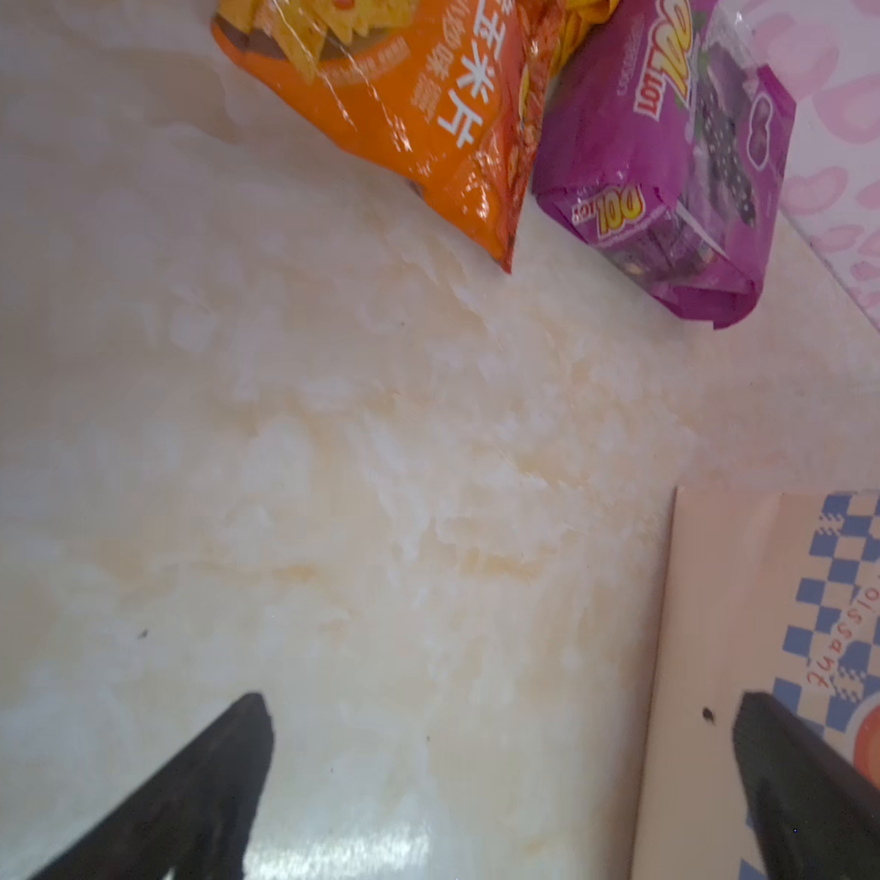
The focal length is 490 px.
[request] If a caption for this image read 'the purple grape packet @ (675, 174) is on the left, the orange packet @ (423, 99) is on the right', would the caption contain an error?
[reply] Yes
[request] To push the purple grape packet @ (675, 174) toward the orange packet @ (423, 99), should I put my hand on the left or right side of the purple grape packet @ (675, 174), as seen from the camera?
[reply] Right
